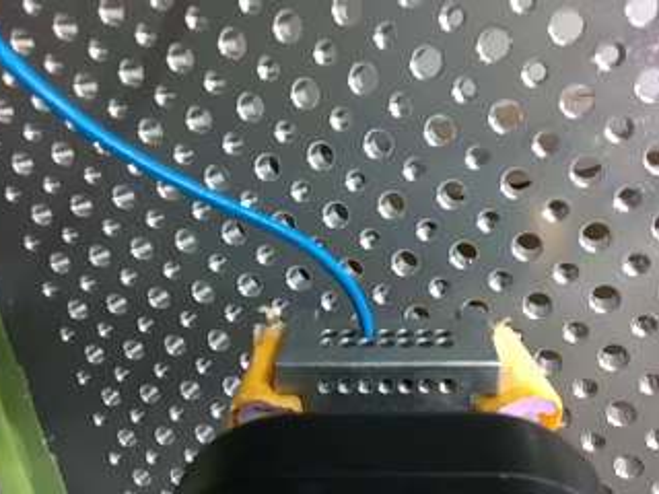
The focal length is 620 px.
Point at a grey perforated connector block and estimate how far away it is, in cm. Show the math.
Pixel: (417, 369)
Edges: (276, 364), (499, 367)
Size in the image = √((499 − 276)² + (367 − 364)²) = 223 px
Physical size ≈ 4.0 cm
Distance = focal length × physical size ÷ size in the image = 620 × 4.0 ÷ 223 = 11.1 cm
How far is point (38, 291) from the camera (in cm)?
25.6
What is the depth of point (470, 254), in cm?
20.4
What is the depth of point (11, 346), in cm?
27.0
